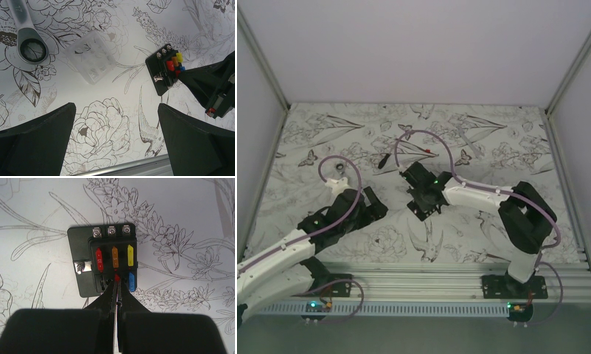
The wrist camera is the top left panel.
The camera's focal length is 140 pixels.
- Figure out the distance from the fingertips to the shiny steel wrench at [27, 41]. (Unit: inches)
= 4.7
